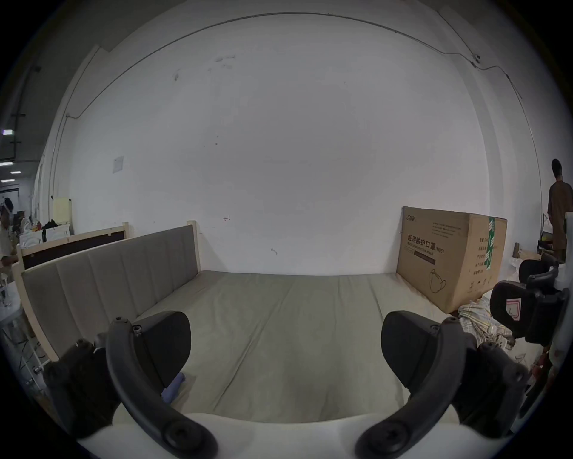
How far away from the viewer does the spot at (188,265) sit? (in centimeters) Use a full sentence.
From the lens, the spot at (188,265) is about 102.2 centimeters away.
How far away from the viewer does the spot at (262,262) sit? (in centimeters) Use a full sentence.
From the lens, the spot at (262,262) is about 116.7 centimeters away.
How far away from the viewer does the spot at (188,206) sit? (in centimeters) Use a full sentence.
From the lens, the spot at (188,206) is about 114.7 centimeters away.
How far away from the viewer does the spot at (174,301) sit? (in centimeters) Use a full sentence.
From the lens, the spot at (174,301) is about 72.2 centimeters away.
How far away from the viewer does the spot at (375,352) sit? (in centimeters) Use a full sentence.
From the lens, the spot at (375,352) is about 43.3 centimeters away.
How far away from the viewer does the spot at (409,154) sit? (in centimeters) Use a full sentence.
From the lens, the spot at (409,154) is about 96.0 centimeters away.
